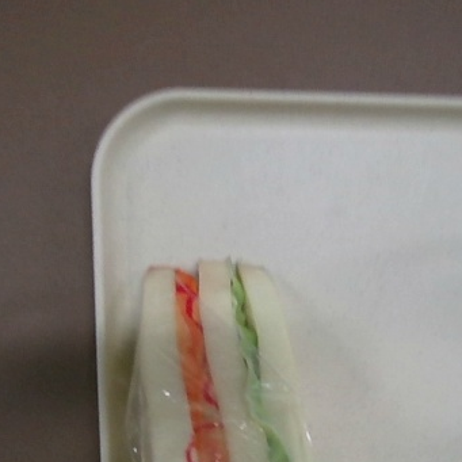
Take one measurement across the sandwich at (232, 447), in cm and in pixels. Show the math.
True span ≈ 5.1 cm
Endpoints: (139, 457), (308, 440)
Span in pixels = √((308 − 139)² + (457 − 440)²) = 170 px
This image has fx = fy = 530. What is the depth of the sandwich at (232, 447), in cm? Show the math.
Distance from the camera = focal length × true span ÷ span in pixels = 530 × 5.1 ÷ 170 = 15.9 cm
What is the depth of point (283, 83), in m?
0.212
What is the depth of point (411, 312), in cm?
22.2
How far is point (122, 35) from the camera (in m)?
0.205
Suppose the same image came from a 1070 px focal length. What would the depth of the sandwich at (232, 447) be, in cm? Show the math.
Distance from the camera = focal length × true span ÷ span in pixels = 1070 × 5.1 ÷ 170 = 32.1 cm
